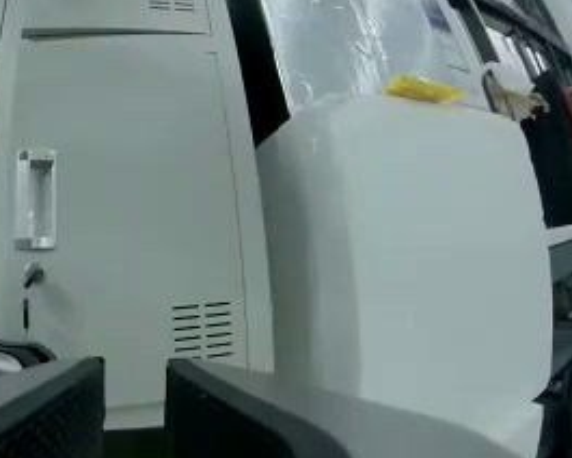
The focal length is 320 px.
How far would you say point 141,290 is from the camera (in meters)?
0.30

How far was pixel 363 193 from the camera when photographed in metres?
0.39

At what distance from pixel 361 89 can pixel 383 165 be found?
190 mm

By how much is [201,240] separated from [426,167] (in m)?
0.30

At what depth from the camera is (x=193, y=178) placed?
0.35 m

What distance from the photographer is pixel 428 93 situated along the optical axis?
46.9cm

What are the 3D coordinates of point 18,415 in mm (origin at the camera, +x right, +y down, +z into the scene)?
(-54, 45, 52)

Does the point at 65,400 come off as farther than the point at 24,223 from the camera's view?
No

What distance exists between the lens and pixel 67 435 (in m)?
0.07

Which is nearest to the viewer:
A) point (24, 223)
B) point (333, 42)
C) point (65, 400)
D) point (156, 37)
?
point (65, 400)

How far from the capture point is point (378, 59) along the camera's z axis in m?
0.58

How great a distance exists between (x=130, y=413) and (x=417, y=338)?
1.093ft

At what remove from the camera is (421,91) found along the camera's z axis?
0.46 meters

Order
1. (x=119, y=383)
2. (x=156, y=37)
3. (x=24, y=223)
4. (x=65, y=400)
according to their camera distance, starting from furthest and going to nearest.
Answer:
(x=156, y=37) → (x=119, y=383) → (x=24, y=223) → (x=65, y=400)

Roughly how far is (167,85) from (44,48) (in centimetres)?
15.8

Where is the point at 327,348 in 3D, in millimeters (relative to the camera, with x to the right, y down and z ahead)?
(55, 143, 418)

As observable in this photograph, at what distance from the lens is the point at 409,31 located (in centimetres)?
64.6

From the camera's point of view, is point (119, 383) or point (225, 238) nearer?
point (119, 383)

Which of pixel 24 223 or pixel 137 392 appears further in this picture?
pixel 137 392

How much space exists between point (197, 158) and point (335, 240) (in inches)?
7.25

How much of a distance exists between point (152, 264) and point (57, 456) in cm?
25.5

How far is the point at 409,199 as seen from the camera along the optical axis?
42.7 cm

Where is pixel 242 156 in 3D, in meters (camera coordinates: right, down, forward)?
(-0.047, -0.084, 0.383)
